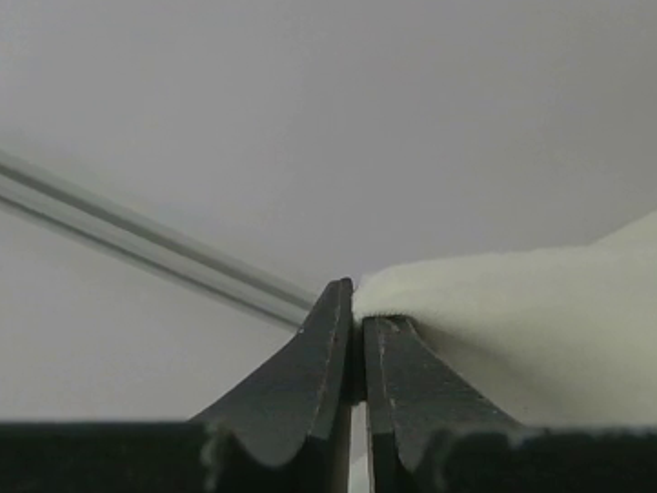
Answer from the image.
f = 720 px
Question: Estimate the true distance between the spot at pixel <212, 35> and the spot at pixel <323, 273>.
Answer: around 25.2 centimeters

Question: Which is nearer to the camera, would you say: the spot at pixel <317, 139> or the spot at pixel <323, 273>?
Answer: the spot at pixel <317, 139>

Question: More than 110 centimeters between the camera and the spot at pixel <568, 173>?
Answer: nope

Question: Estimate the distance from the camera to the spot at pixel <464, 42>.
Answer: around 40.8 centimeters

Question: From the camera, how far is the spot at pixel <212, 35>?
Answer: around 42.0 centimeters

